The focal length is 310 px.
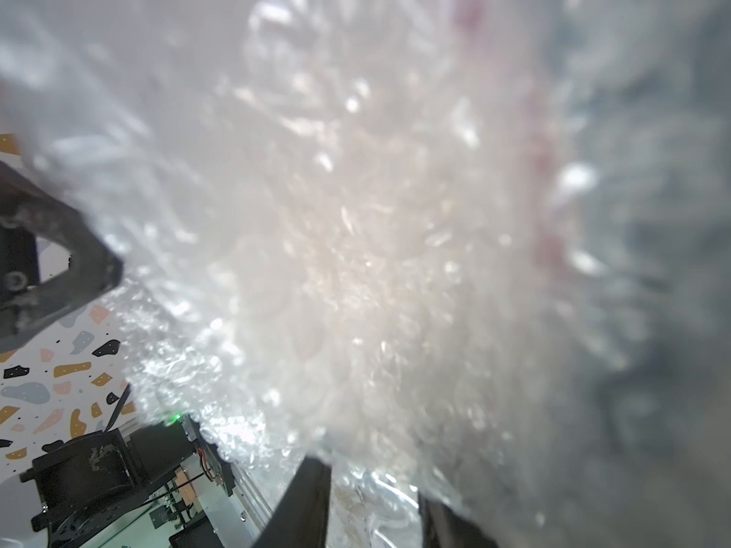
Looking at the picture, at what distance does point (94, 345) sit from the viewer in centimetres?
60.3

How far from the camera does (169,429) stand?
0.398 metres

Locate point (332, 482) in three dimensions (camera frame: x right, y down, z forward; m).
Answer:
(-0.018, 0.109, 0.173)

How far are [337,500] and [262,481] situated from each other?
148 mm

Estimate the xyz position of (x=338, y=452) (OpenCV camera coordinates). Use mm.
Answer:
(-8, 51, 95)

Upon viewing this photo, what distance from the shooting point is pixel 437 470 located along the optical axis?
79mm

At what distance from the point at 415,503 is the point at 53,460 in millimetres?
423

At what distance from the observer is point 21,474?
0.320m

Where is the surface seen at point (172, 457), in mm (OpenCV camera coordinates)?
(-241, 213, 392)

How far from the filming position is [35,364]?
1.799 ft

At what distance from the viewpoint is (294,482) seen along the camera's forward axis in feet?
0.239

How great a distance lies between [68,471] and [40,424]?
14.79 inches

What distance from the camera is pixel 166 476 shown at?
0.397 m

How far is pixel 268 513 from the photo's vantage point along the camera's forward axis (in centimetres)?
30.9

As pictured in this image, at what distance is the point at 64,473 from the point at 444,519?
1.502ft

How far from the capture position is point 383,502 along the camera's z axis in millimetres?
142
